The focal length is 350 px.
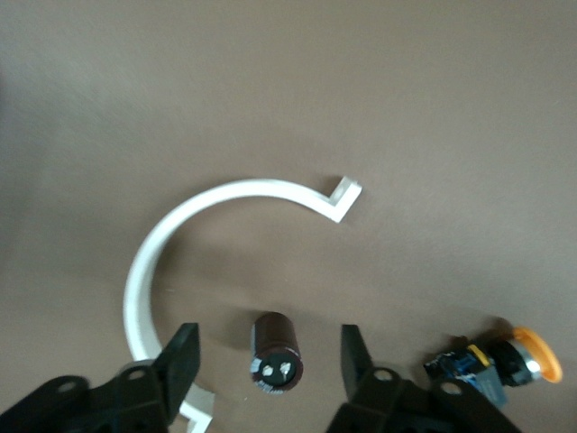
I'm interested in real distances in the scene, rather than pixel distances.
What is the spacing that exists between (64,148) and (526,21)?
300mm

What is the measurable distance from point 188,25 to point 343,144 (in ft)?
0.38

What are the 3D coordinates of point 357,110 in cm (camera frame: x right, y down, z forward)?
(4.2, -7.0, 22.1)

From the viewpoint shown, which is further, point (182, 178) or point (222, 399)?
point (222, 399)

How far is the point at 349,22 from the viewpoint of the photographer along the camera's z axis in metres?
0.21

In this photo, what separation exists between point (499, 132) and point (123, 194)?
0.25 m

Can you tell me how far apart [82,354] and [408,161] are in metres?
0.25

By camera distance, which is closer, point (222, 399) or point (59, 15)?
point (59, 15)

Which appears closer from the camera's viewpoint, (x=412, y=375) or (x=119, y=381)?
(x=119, y=381)

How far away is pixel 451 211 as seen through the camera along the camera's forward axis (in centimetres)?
23.7

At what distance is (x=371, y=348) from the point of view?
247 mm

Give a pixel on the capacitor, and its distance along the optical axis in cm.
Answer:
[276, 352], 19.3 cm

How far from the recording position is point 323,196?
22.4 cm

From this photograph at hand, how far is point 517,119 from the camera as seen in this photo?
231mm

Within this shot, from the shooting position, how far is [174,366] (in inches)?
4.91

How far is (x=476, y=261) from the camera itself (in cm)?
24.4

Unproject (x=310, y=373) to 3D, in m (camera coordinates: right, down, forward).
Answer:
(0.014, 0.108, 0.246)

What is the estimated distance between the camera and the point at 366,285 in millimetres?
239
